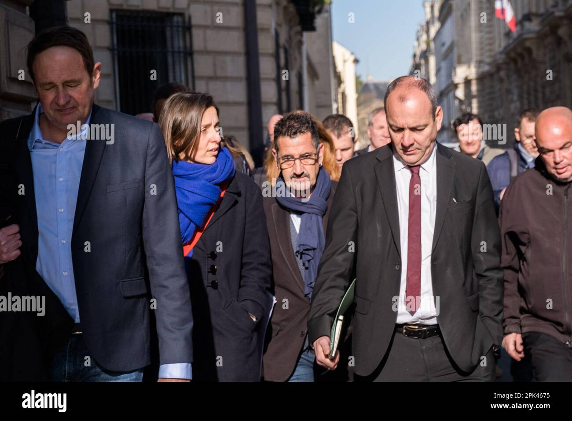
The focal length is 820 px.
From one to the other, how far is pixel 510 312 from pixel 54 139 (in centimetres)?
270

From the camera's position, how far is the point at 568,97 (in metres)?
35.5

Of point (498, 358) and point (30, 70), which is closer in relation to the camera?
point (30, 70)

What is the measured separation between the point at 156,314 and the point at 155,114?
325cm

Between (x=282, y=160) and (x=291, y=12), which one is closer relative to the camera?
(x=282, y=160)

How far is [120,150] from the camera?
3283 millimetres

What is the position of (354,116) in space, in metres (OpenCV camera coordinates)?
(5.62, -7.75, 67.56)

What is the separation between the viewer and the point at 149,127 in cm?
336

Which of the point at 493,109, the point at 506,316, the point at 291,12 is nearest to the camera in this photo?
the point at 506,316

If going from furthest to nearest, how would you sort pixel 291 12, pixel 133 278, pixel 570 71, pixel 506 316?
pixel 570 71 → pixel 291 12 → pixel 506 316 → pixel 133 278

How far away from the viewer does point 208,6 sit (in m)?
13.0

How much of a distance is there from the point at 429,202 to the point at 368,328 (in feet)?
2.15

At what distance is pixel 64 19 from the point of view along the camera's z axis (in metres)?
6.64

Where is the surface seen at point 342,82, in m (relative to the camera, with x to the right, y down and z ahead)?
(4.06, -9.25, 59.56)

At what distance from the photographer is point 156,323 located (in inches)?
130

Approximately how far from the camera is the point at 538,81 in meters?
42.7

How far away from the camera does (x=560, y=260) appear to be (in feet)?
14.6

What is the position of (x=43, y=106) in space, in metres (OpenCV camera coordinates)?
(-0.97, -0.41, 3.29)

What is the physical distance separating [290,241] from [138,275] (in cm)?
161

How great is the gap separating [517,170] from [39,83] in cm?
516

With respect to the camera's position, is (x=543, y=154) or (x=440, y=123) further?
(x=543, y=154)

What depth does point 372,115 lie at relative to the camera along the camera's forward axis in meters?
7.62

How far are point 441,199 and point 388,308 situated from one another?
0.56 metres
